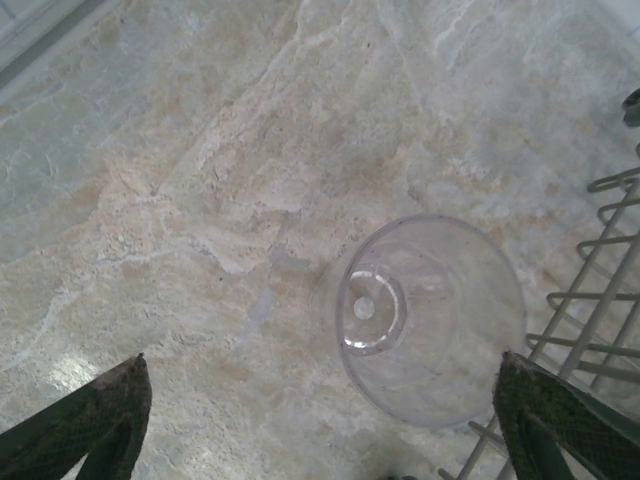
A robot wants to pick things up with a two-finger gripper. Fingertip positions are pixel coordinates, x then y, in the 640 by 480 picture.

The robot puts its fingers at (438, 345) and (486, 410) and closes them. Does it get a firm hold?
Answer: Yes

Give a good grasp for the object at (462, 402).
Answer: [[431, 345], [485, 427]]

